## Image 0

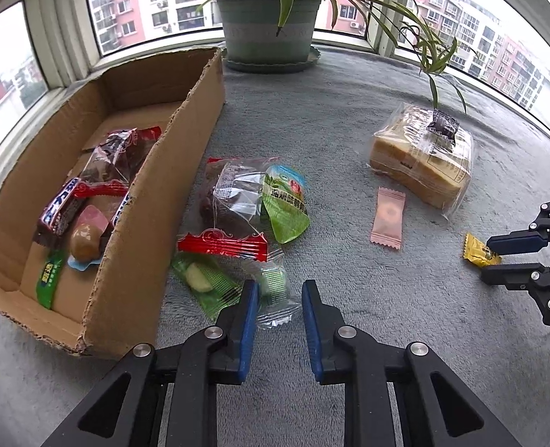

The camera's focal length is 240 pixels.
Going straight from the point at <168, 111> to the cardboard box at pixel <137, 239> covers 18.3 cm.
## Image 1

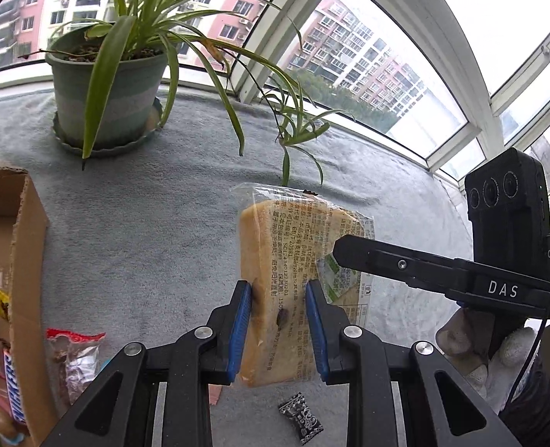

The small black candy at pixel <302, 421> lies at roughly 16.2 cm from the camera.
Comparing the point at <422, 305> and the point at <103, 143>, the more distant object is the point at <422, 305>.
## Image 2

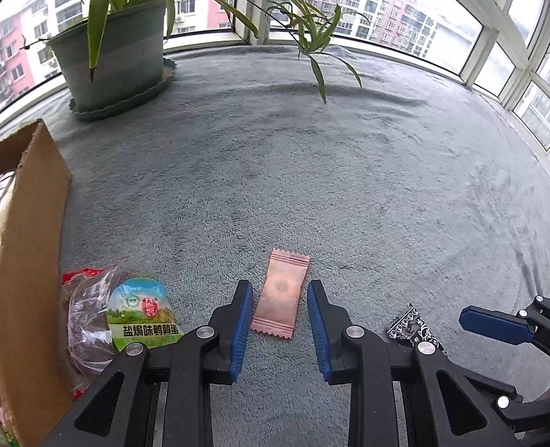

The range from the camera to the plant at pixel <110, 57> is 14.3 cm.
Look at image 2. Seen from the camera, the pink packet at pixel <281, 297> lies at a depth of 12.4 cm.
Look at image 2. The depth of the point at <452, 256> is 15.7 cm.
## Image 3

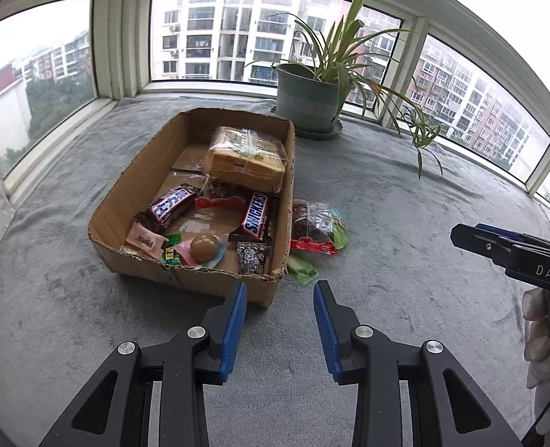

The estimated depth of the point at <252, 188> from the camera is 24.9 cm.
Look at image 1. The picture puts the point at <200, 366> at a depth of 6.2 cm.
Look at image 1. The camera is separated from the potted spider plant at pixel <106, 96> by 9.7 cm.
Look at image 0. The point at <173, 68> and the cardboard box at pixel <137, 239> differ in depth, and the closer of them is the cardboard box at pixel <137, 239>.
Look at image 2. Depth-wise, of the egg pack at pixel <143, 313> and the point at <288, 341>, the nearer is the egg pack at pixel <143, 313>.
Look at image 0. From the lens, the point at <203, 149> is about 17.6 cm away.
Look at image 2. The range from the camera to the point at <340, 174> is 18.3 cm.
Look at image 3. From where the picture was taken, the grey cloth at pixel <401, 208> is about 32.8 cm away.
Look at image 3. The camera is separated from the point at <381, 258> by 25.8 cm.
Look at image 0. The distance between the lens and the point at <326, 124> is 20.9 cm.
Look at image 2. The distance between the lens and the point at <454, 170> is 22.4 cm.
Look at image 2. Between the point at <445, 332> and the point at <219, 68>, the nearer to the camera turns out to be the point at <445, 332>.
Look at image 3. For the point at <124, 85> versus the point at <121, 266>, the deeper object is the point at <124, 85>.
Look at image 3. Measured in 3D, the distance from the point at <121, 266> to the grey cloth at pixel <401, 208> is 36.2 cm.
